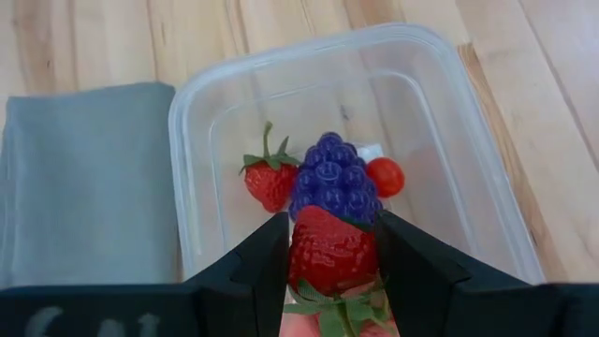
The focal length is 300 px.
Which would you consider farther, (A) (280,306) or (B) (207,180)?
(B) (207,180)

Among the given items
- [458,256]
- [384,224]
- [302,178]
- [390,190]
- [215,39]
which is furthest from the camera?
[215,39]

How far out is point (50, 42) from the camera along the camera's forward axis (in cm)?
23.7

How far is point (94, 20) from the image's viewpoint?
0.783ft

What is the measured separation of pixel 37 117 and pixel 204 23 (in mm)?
131

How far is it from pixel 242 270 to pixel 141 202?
159 millimetres

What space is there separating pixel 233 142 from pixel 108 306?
0.594 ft

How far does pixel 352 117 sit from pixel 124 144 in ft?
0.503

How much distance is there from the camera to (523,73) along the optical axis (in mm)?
208

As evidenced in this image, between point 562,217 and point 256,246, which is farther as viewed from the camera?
point 562,217

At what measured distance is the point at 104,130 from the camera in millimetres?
200

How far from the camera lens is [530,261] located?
0.105 metres

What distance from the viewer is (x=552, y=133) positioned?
0.198 m

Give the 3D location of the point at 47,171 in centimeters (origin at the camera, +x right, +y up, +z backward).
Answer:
(-16.6, 0.0, -19.5)

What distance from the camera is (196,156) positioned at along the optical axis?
122 mm

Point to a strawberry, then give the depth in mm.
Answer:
(333,252), 93 mm

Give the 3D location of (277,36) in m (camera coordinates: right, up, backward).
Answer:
(-0.019, 0.101, -0.225)

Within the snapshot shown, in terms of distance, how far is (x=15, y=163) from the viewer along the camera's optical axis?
0.633 ft

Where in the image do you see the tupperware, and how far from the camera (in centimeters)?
(468,177), 12.3 centimeters
